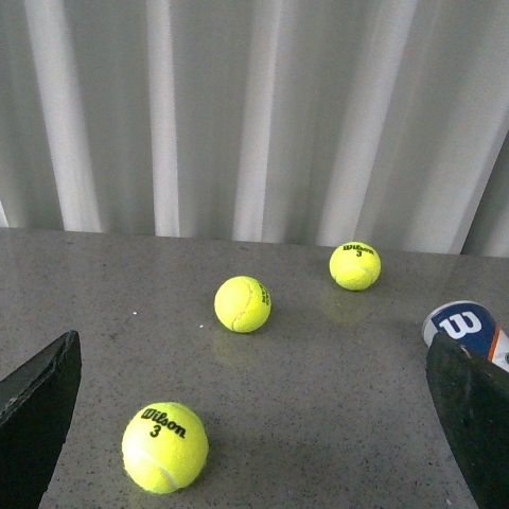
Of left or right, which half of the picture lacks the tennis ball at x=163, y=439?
right
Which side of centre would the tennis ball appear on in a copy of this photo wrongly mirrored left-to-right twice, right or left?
left
